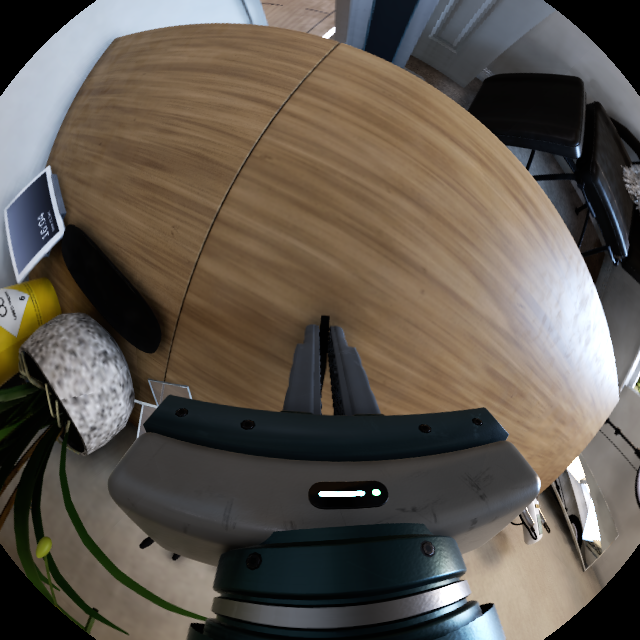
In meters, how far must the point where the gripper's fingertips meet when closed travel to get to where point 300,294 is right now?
0.045

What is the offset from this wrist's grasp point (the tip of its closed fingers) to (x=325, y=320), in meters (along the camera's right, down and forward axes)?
(0.002, -0.016, -0.010)

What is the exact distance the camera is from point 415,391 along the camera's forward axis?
9.78 inches

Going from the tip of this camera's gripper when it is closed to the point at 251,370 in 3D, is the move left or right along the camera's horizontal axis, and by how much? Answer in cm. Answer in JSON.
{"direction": "left", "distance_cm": 7.7}

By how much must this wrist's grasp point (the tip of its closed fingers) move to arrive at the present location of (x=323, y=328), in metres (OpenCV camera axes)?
(0.000, -0.009, -0.008)

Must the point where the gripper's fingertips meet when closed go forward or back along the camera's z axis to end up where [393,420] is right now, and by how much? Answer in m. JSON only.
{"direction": "back", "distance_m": 0.134}

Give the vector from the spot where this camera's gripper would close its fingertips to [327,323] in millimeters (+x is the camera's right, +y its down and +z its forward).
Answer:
(3, -13, -9)

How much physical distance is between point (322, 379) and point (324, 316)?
60 millimetres

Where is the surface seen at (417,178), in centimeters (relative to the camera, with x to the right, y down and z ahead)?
(8.9, -12.9, 17.5)

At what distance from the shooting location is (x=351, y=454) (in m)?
0.058

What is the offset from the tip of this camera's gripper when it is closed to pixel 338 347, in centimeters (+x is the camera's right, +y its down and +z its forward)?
(1.0, 0.3, -4.8)

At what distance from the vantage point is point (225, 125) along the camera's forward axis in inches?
6.29

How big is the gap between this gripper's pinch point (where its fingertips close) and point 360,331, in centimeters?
4.1

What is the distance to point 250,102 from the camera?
0.497 feet

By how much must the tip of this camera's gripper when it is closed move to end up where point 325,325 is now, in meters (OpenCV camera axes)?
(0.002, -0.011, -0.009)

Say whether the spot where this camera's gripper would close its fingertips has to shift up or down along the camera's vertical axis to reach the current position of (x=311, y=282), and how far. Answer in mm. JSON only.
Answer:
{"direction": "up", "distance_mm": 50}

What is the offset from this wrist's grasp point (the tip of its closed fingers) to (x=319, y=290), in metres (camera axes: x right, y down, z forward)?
(-0.003, -0.043, 0.006)

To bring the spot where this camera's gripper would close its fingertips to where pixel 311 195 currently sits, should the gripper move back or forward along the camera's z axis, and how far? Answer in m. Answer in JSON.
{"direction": "back", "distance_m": 0.022}
